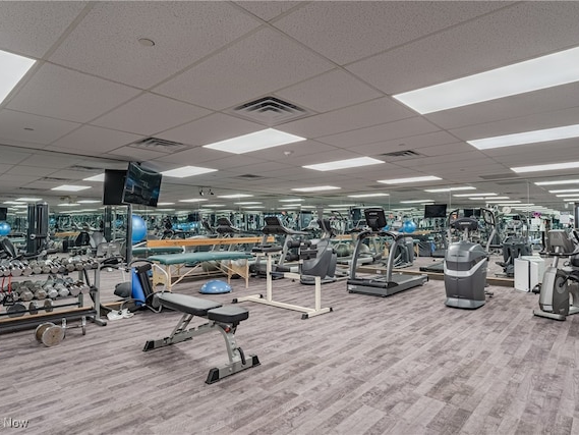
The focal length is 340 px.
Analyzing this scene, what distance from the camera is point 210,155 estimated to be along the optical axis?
568 cm

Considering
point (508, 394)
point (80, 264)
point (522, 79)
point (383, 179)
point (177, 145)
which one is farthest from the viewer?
point (383, 179)

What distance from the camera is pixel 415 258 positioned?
12368 mm

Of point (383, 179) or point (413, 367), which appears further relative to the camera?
point (383, 179)

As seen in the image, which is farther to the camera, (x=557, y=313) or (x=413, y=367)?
(x=557, y=313)

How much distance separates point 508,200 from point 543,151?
708 cm

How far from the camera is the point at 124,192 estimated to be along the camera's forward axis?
5.80 metres

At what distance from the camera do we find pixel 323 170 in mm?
7041

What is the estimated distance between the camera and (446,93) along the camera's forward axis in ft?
10.5

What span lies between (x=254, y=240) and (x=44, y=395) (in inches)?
262

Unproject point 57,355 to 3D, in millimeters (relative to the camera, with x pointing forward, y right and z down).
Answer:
(3295, -2180, 1292)

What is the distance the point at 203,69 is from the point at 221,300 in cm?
389

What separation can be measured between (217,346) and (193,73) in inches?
98.5

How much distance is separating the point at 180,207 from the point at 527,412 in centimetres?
1060

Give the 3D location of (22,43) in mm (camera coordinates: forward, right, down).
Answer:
(2268, -1721, -1125)

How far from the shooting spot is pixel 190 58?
8.22ft

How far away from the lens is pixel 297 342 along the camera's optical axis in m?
3.51

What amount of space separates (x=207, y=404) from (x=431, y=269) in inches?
270

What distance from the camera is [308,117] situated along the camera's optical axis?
384 centimetres

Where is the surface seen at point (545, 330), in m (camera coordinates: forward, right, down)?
(3.84, 2.90, 1.28)

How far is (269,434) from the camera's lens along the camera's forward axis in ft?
6.48

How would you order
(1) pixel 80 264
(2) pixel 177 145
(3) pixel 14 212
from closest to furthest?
(1) pixel 80 264 → (2) pixel 177 145 → (3) pixel 14 212
